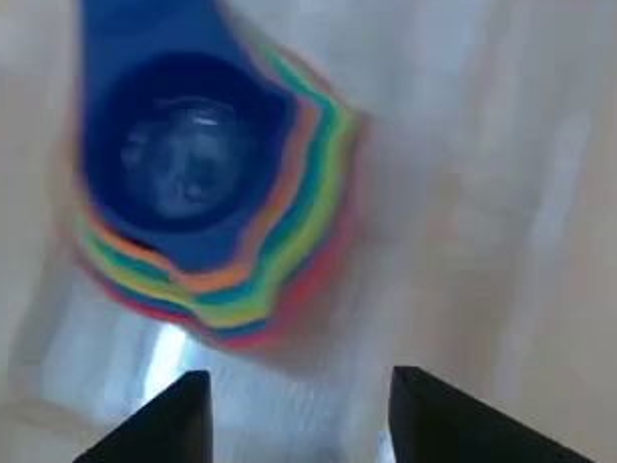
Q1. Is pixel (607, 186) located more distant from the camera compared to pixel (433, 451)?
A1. yes

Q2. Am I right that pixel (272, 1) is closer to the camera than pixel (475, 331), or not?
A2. no

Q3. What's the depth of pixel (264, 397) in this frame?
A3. 0.222 metres

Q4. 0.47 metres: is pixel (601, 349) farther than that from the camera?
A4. no

